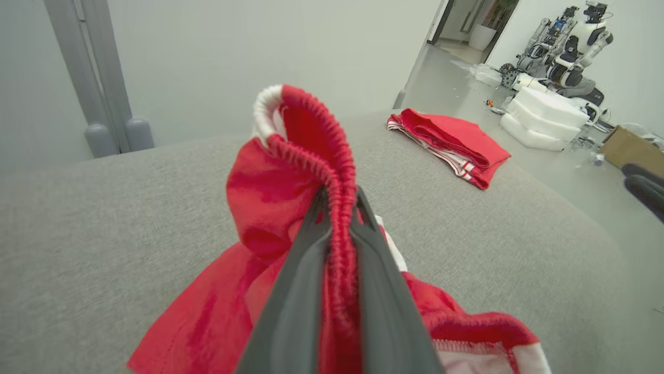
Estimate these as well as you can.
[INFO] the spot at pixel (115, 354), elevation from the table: 0.0 cm
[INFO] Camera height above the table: 18.3 cm
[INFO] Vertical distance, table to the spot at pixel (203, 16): 6.7 cm
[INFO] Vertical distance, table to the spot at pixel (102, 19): 5.3 cm
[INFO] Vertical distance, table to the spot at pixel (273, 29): 5.5 cm
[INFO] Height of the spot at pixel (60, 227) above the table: 0.0 cm
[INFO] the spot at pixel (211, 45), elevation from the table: 1.6 cm
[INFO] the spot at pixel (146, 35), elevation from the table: 3.0 cm
